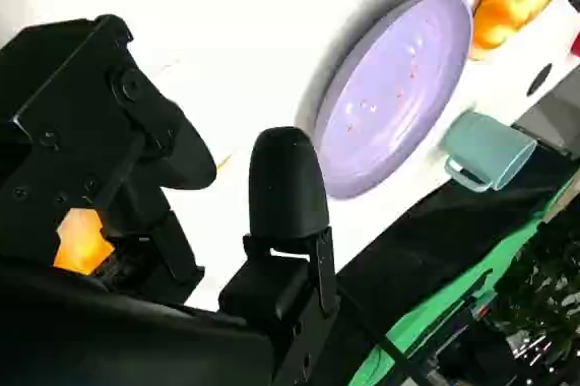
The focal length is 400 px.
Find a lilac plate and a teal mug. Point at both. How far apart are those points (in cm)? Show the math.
Lilac plate: pixel (393, 91), depth ≈ 37.2 cm
Teal mug: pixel (485, 147), depth ≈ 50.8 cm
Offset across the image ≈ 15.7 cm
Depth offset = 50.8 − 37.2 = 13.6 cm
Straight-line distance = √(offset across the image² + depth offset²) = √(15.7² + 13.6²) = 20.8 cm
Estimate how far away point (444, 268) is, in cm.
91.3
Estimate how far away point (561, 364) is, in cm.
505.2
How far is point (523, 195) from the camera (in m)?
0.952
